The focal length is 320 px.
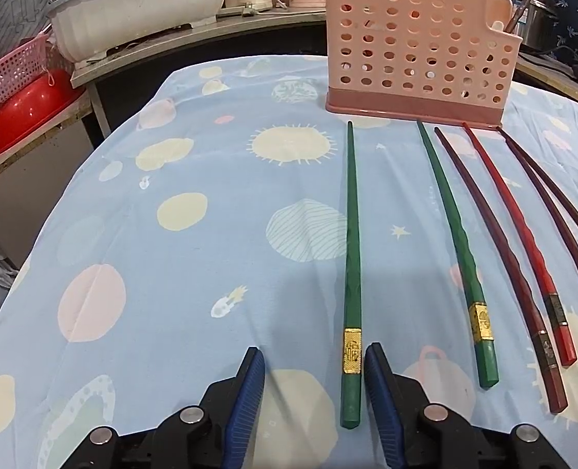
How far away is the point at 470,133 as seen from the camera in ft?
0.817

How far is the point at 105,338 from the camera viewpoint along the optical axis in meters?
0.130

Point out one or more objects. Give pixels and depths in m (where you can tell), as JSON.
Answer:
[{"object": "pink perforated utensil holder", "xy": [421, 51], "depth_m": 0.230}, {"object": "pale tub", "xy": [138, 15]}, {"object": "red bowl", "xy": [24, 113]}, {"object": "outer green chopstick", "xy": [350, 278], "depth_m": 0.147}]

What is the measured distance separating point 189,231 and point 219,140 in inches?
4.44

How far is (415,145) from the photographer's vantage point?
237mm

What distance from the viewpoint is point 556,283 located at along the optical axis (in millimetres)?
132

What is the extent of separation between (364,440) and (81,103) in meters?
0.757

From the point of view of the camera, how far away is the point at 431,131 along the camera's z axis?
0.832 ft

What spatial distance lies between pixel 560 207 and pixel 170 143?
33.2cm

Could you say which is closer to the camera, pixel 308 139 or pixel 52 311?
pixel 52 311

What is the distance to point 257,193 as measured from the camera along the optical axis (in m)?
0.201

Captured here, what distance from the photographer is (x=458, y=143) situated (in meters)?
0.238

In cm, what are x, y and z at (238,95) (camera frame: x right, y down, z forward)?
(-5.9, -16.0, 33.6)

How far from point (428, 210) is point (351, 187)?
0.051 m

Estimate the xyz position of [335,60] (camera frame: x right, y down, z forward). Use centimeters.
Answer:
(3.9, -16.2, 25.9)

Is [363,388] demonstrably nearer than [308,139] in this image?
Yes

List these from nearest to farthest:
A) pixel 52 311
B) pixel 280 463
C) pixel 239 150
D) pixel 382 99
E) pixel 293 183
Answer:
pixel 280 463, pixel 52 311, pixel 293 183, pixel 239 150, pixel 382 99

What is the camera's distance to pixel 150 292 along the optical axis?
0.150 m
